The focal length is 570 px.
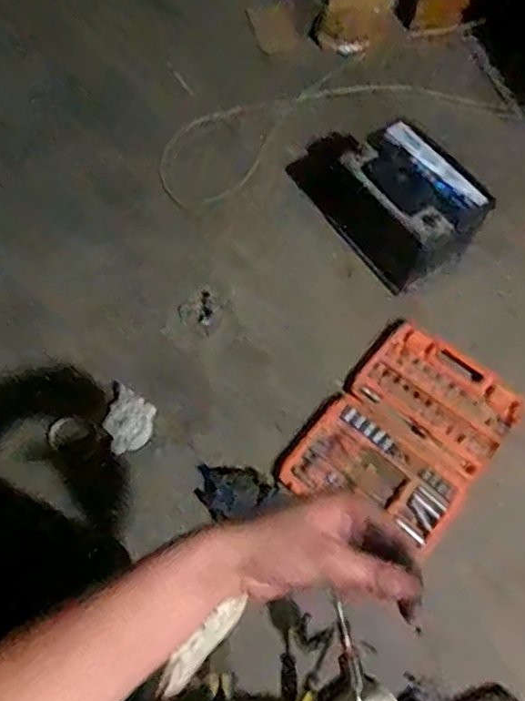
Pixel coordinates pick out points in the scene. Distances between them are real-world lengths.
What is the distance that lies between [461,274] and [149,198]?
0.650 meters

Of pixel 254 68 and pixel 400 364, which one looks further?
pixel 254 68

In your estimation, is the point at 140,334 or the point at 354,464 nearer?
the point at 354,464

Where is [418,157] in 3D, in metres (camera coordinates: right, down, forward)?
(0.276, -0.344, 1.034)

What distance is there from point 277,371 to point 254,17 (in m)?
0.980

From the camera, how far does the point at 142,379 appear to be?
1034mm

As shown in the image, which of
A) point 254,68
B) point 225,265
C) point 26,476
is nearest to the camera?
point 26,476

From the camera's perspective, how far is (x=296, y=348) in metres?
1.137

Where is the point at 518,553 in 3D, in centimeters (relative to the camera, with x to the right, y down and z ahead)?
(44.1, 35.1, 102.8)

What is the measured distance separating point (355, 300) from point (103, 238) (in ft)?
1.746

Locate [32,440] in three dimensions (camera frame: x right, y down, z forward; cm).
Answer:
(-40.9, 15.9, 98.4)

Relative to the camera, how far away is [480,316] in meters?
1.173

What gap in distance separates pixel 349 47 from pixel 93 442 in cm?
113.6

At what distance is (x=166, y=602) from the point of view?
35.4 centimetres

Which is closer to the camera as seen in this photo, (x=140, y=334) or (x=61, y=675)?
(x=61, y=675)

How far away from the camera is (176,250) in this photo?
118.8cm

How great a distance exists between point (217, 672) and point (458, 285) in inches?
32.82

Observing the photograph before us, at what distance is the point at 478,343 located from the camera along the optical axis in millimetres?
1166

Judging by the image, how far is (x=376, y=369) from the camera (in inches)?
40.82

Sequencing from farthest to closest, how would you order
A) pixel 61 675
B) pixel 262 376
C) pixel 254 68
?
pixel 254 68 → pixel 262 376 → pixel 61 675

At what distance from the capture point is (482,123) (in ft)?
4.420

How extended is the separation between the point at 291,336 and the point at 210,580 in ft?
2.660

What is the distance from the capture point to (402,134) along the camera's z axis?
106.1 cm
